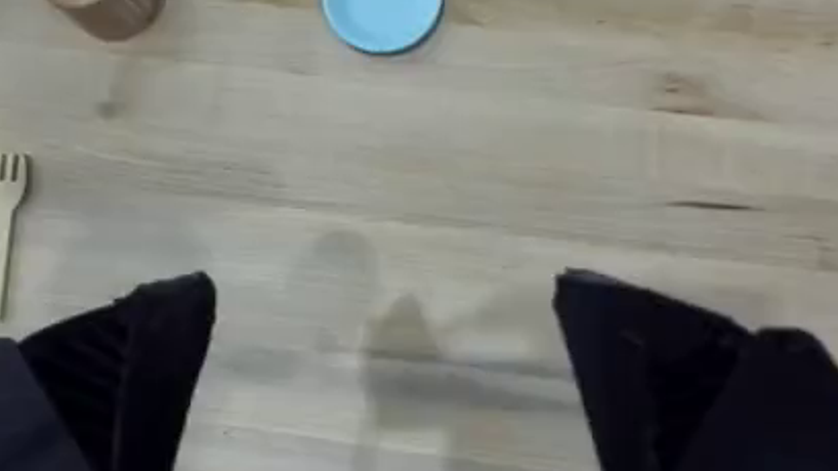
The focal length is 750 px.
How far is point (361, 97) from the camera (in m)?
0.501
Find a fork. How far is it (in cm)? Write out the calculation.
Location: (9, 181)
Endpoints: (2, 310), (10, 155)
Span in pixels = √((10 - 2)² + (310 - 155)²) = 155 px
True span ≈ 10.6 cm
Distance = focal length × true span / span in pixels = 750 × 10.6 / 155 = 51.3 cm
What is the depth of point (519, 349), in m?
0.477
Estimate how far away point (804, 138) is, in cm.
48.0
